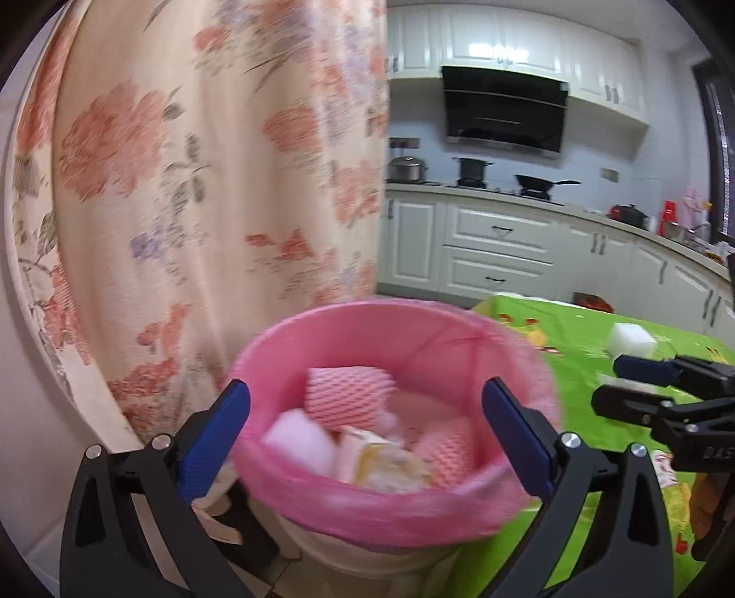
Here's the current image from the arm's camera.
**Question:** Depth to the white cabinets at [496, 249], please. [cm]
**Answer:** 159.4 cm from the camera.

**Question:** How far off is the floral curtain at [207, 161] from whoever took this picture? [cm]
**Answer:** Estimated at 23.3 cm.

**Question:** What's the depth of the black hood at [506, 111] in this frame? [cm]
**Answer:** 146.5 cm, roughly.

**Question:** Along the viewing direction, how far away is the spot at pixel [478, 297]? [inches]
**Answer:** About 69.3 in.

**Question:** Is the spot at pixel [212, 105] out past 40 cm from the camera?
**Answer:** nope

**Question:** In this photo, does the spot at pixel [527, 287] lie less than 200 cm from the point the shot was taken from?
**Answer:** yep

